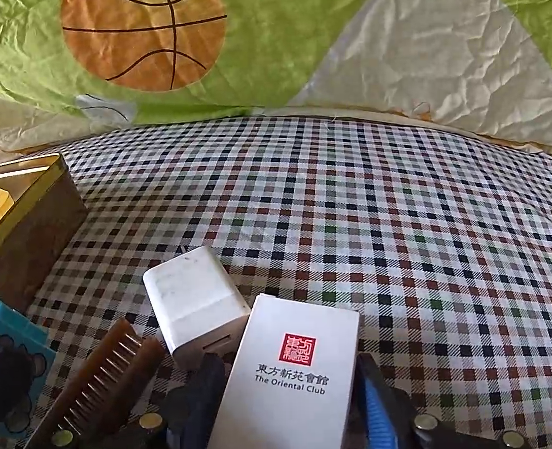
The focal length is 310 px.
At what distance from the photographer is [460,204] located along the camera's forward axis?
0.198 m

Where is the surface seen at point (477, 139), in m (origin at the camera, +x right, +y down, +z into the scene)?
(0.211, -0.100, 0.275)

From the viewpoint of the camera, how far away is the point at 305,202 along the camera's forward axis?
0.200 metres

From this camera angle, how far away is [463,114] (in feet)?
0.862

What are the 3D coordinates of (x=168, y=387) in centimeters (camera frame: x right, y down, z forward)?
(-4.6, 6.6, 11.2)

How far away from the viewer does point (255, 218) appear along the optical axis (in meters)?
0.190

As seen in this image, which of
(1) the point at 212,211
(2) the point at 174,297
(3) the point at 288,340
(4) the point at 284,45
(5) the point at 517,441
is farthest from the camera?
(4) the point at 284,45

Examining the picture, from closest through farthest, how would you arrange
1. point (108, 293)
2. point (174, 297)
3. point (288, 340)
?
point (288, 340) → point (174, 297) → point (108, 293)

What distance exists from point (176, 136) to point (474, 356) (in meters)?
0.292

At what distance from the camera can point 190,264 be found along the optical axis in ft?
0.448

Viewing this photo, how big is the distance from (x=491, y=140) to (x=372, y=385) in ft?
1.022

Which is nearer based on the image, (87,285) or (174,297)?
(174,297)

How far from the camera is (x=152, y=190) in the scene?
0.721 feet

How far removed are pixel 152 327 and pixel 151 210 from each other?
9.4cm

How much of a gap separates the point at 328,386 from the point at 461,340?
0.080 m

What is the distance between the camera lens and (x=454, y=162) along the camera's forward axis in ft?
0.783

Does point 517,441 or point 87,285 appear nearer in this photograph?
point 517,441

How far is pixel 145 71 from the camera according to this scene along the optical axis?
24.0cm

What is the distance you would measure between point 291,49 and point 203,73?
7.7 centimetres

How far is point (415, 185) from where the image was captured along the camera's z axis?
213 millimetres

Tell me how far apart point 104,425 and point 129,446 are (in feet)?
0.156

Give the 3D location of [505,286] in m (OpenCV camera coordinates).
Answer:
(0.133, 0.030, 0.143)

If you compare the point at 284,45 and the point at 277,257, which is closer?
the point at 277,257
